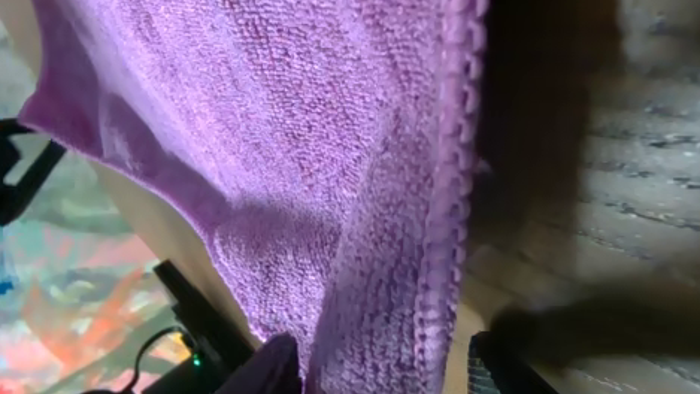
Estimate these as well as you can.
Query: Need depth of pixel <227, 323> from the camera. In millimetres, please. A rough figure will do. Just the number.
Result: 434
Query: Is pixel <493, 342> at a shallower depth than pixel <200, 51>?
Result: yes
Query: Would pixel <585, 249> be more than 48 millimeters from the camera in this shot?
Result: yes
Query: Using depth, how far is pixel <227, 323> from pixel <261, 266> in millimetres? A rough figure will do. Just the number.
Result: 323
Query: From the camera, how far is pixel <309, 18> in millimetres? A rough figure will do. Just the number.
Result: 78
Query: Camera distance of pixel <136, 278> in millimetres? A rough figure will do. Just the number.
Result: 1283
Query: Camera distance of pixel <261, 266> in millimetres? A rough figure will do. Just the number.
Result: 136
